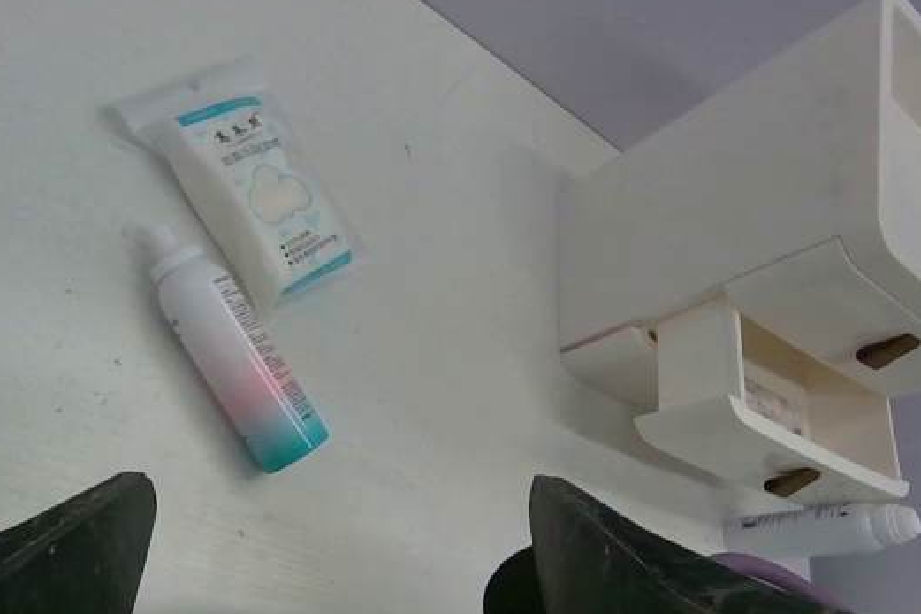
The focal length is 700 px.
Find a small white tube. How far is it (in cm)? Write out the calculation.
Position in the image: (849, 528)
Edges: (820, 507), (824, 555)
Size in the image = √((824 − 820)² + (555 − 507)²) = 48 px
Real size ≈ 4.3 cm
Distance from the camera = focal length × real size / size in the image = 700 × 4.3 / 48 = 62.7 cm
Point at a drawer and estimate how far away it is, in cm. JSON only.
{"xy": [803, 450], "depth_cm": 50.2}
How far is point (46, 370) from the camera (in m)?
0.372
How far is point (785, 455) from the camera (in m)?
0.510
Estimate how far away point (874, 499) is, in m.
0.585
